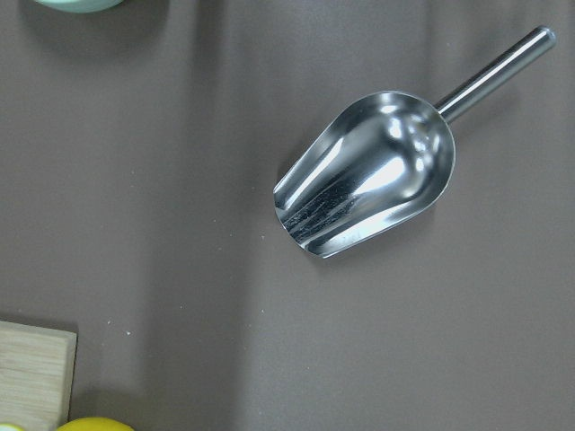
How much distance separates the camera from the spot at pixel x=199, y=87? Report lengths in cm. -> 36.0 cm
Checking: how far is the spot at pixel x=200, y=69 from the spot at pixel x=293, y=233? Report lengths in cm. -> 16.3 cm
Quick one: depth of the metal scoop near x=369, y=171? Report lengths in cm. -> 32.8 cm
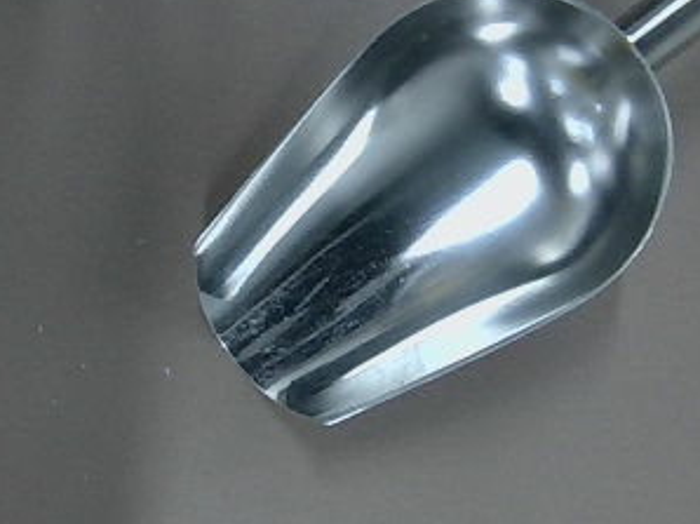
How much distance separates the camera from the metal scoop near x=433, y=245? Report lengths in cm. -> 33.1 cm
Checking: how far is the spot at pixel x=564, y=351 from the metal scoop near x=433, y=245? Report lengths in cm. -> 6.1 cm
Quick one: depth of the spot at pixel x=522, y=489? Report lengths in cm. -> 35.4 cm
